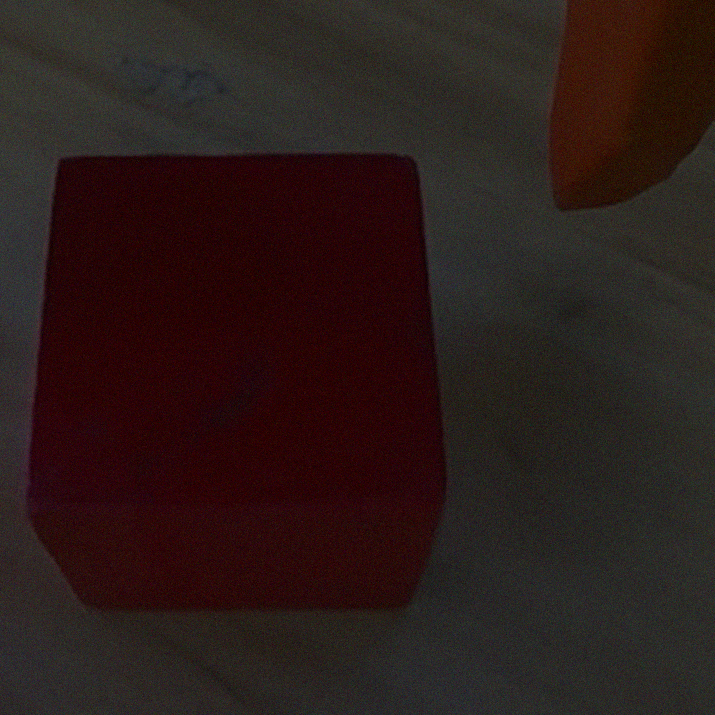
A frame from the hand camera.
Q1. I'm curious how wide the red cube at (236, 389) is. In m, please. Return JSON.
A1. {"answer_m": 0.039}

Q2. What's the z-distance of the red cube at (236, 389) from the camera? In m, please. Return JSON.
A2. {"answer_m": 0.111}

